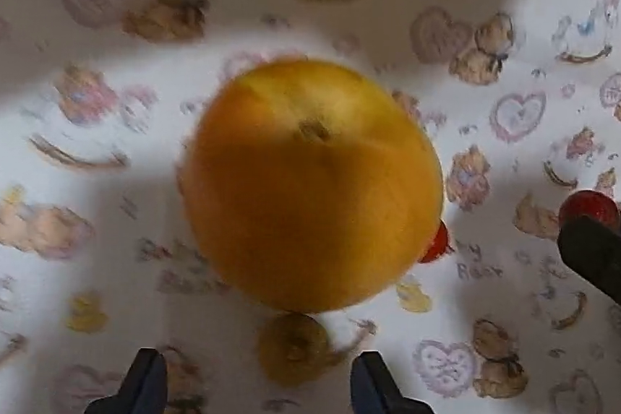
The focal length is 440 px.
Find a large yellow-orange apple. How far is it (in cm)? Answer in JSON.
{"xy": [311, 185], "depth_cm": 11.0}
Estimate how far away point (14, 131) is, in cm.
15.7
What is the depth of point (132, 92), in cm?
16.0
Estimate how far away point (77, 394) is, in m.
0.136
